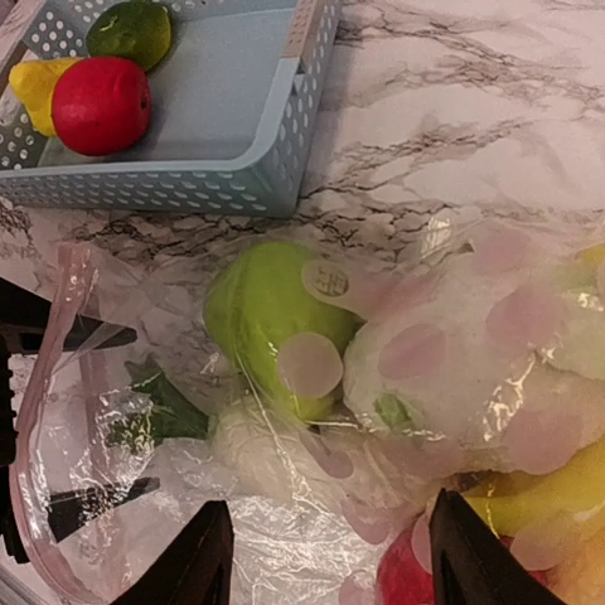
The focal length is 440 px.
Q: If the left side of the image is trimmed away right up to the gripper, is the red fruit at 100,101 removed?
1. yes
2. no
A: 1. yes
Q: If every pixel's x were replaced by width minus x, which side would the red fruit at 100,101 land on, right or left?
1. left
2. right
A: 2. right
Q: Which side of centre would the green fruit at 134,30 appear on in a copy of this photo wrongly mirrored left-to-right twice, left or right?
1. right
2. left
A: 2. left
